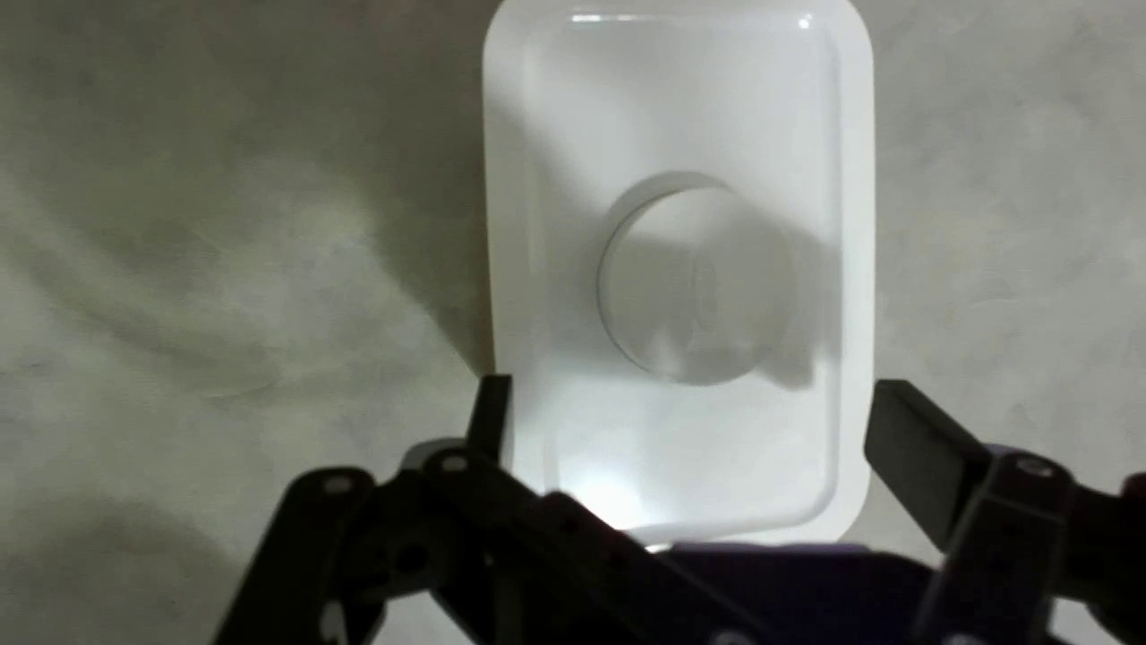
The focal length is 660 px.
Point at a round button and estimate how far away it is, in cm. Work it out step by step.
Location: (698, 274)
Edges: (631, 360), (762, 214)
Span in the image = sqrt((762 - 631)^2 + (360 - 214)^2) = 196 px
Physical span: about 5.1 cm
Depth = focal length * physical span / span in the image = 660 * 5.1 / 196 = 17.2 cm
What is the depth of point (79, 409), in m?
0.300
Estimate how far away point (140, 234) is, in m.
0.296
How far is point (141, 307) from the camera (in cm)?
30.0
